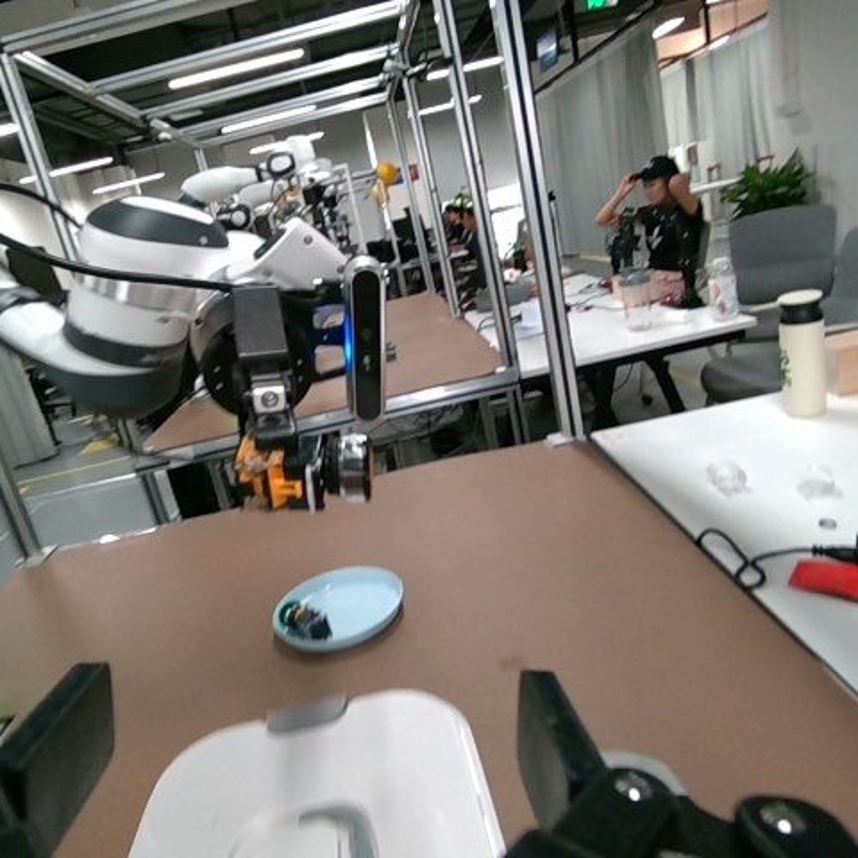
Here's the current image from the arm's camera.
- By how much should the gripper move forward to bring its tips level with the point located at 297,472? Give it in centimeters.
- 31 centimetres
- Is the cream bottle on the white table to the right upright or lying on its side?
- Upright
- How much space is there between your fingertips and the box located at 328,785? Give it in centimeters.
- 35 centimetres
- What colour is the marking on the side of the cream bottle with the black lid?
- Green
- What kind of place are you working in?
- It is an indoor robotics workspace with tables, metal frames and robot arms.
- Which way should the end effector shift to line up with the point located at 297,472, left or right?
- left
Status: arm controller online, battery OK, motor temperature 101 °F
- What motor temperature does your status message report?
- 101 °F
